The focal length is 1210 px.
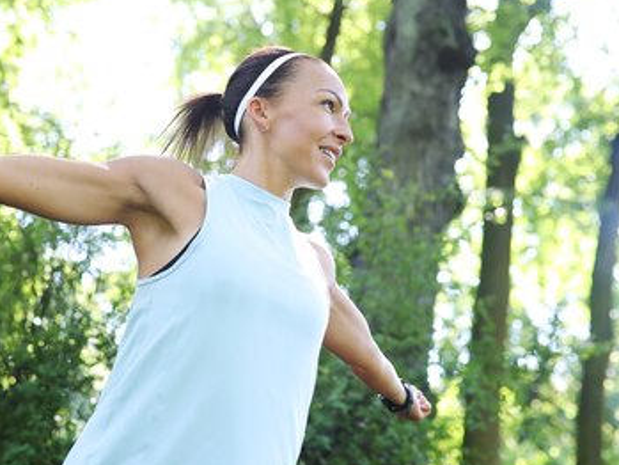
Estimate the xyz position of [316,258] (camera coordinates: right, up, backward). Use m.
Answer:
(0.02, -0.06, -3.07)

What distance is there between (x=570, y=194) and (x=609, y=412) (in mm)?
8065

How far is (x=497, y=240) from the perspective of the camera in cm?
1570

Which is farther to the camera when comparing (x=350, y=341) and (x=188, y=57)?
(x=188, y=57)

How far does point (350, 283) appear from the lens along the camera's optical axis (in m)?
7.12

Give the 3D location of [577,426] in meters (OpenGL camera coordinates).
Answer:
(3.28, -2.38, -15.11)

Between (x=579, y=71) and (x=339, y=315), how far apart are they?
15.9 metres

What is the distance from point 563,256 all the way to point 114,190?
19.6 meters

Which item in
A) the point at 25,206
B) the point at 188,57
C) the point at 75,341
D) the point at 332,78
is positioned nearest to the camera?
the point at 25,206

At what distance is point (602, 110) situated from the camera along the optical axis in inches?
735

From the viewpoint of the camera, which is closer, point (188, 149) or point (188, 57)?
point (188, 149)

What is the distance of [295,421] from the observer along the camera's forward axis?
8.87ft

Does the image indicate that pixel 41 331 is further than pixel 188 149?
Yes

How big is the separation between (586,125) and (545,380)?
1074 centimetres

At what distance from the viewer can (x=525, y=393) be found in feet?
25.1

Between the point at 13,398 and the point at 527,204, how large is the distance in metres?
11.1

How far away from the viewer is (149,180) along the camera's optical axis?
8.73 ft

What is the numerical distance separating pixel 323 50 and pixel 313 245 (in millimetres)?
14891

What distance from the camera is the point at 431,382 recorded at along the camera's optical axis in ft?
24.0

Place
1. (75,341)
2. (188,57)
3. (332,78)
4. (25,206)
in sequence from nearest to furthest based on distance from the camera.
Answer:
(25,206)
(332,78)
(75,341)
(188,57)

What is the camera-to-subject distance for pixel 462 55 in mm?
10206

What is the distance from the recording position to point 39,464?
624 cm

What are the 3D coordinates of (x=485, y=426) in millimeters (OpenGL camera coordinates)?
(1077, -1193, -7543)
